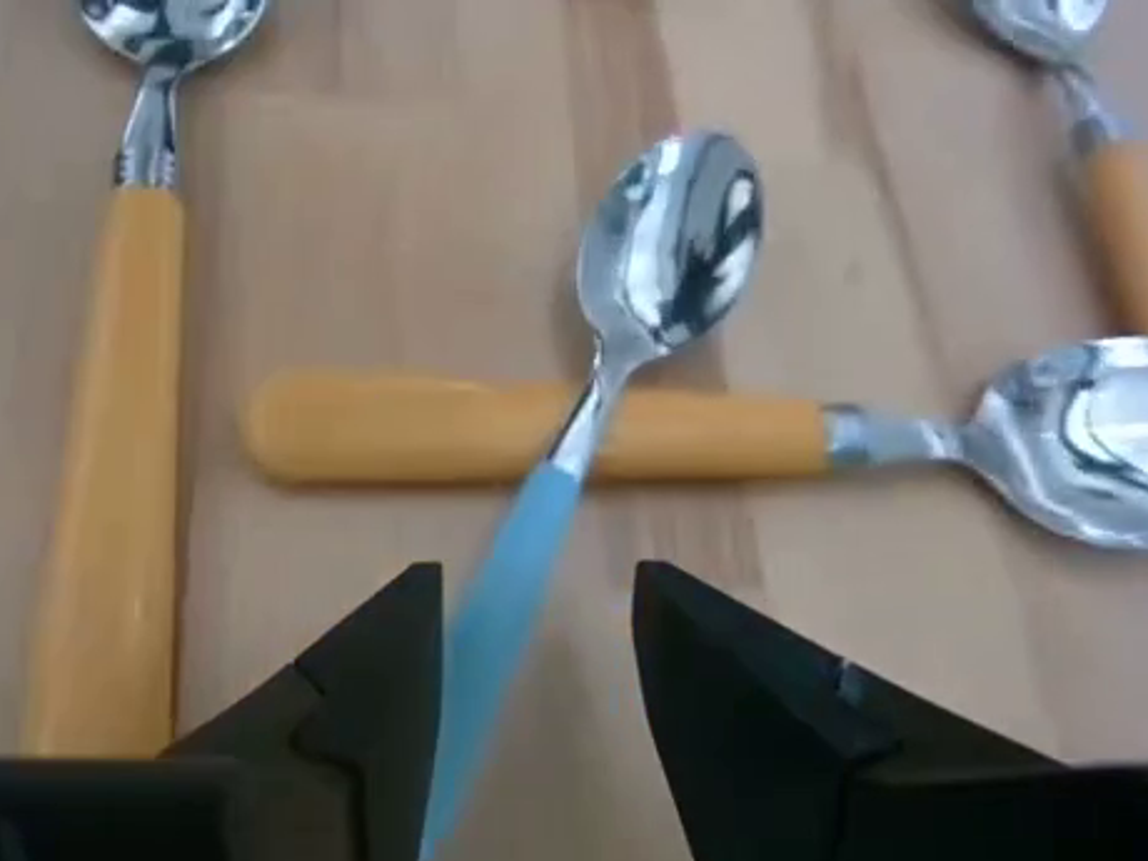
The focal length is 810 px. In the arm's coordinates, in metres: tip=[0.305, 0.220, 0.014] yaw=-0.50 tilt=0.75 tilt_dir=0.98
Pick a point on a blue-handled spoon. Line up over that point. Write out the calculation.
Blue-handled spoon: pixel (595, 398)
Going straight down, the gripper lands at: (518, 613)
Error right in the image ≈ 0.013 m
Error up in the image ≈ 0.037 m
Image right, in the arm's axes = (cos(yaw), sin(yaw)) = (cos(-0.50), sin(-0.50)) = (0.878, -0.479)
Image up, in the arm's axes = (-sin(yaw), cos(yaw)) = (0.479, 0.878)
Move = error right × image right + error up × image up = 0.013 × (0.878, -0.479) + 0.037 × (0.479, 0.878) = (0.029, 0.026) m
Goal = tip + move = (0.305, 0.220) + (0.029, 0.026) = (0.334, 0.246) m
Length of the move = √(0.029² + 0.026²) = 0.039 m
Lined up before the move (within 0.02 m)? 0.039 ≥ 0.02, so no
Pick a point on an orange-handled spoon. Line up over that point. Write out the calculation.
Orange-handled spoon: pixel (405, 430)
Going straight down, the gripper lands at: (518, 613)
Error right in the image ≈ -0.019 m
Error up in the image ≈ 0.028 m
Image right, in the arm's axes = (cos(yaw), sin(yaw)) = (cos(-0.50), sin(-0.50)) = (0.878, -0.479)
Image up, in the arm's axes = (-sin(yaw), cos(yaw)) = (0.479, 0.878)
Move = error right × image right + error up × image up = -0.019 × (0.878, -0.479) + 0.028 × (0.479, 0.878) = (-0.003, 0.034) m
Goal = tip + move = (0.305, 0.220) + (-0.003, 0.034) = (0.302, 0.254) m
Length of the move = √((-0.003)² + 0.034²) = 0.034 m
Lined up before the move (within 0.02 m)? 0.034 ≥ 0.02, so no
